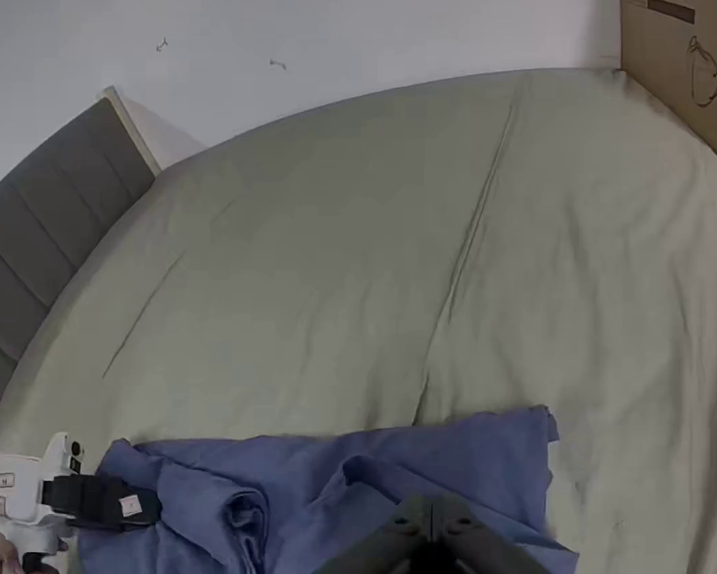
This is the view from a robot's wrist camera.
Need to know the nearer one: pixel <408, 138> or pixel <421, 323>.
pixel <421, 323>

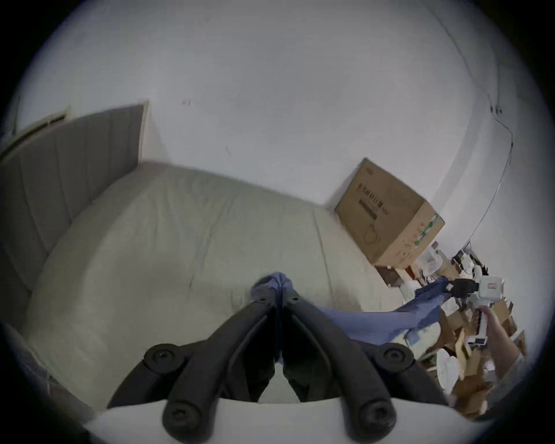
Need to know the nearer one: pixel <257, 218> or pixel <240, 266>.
pixel <240, 266>

